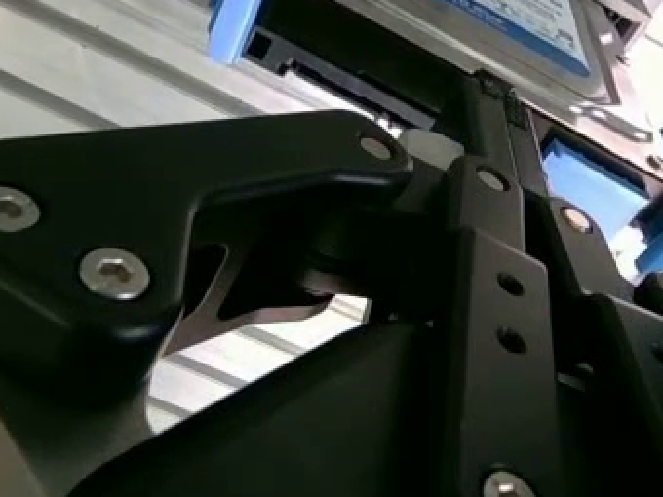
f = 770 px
Measured from the camera, point (x=80, y=162) is 8.9 centimetres away.
Point (x=281, y=4) lies at roughly 15.4 centimetres from the camera.
For point (x=404, y=43) versus point (x=131, y=455), closer to the camera is point (x=131, y=455).
